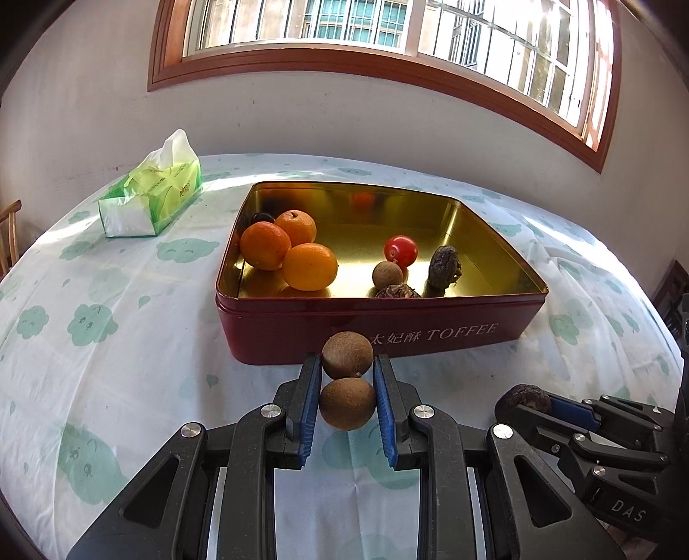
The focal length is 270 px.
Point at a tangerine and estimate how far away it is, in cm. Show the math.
Location: (309, 265)
Edge pixels: (282, 267), (337, 267)
Apparent size = 337 − 282 = 55 px
Actual size ≈ 4.0 cm
Distance from the camera = focal length × actual size ÷ apparent size = 270 × 4.0 ÷ 55 = 19.6 cm
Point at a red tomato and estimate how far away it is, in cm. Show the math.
Location: (400, 250)
Edge pixels: (386, 242), (416, 258)
Apparent size = √((416 − 386)² + (258 − 242)²) = 34 px
Actual size ≈ 3.0 cm
Distance from the camera = focal length × actual size ÷ apparent size = 270 × 3.0 ÷ 34 = 23.8 cm
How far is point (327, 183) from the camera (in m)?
0.256
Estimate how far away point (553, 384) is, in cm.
15.4
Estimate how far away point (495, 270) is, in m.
0.234
